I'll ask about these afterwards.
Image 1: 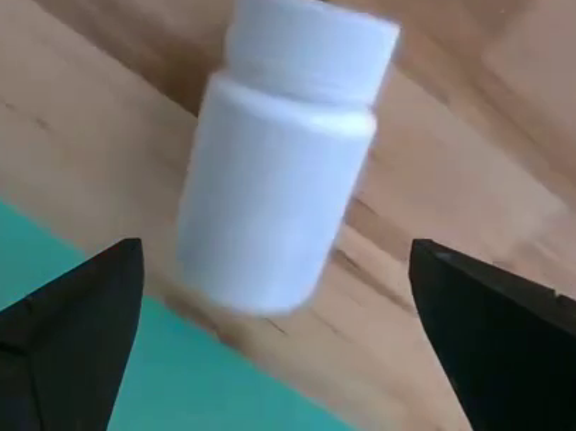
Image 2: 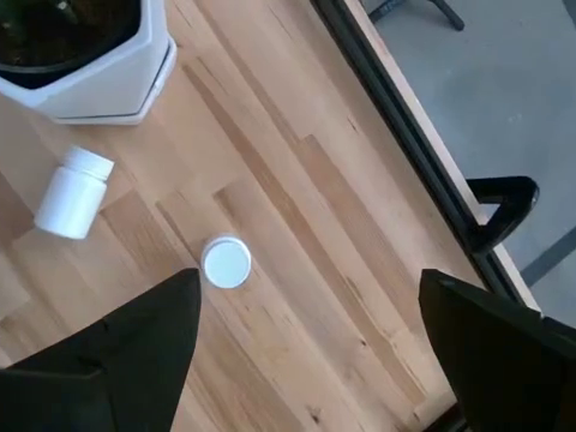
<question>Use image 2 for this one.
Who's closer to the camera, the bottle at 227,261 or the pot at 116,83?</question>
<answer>pot</answer>
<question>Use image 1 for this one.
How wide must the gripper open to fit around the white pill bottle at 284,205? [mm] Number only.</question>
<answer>39</answer>
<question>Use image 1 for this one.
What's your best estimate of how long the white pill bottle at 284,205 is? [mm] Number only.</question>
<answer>73</answer>
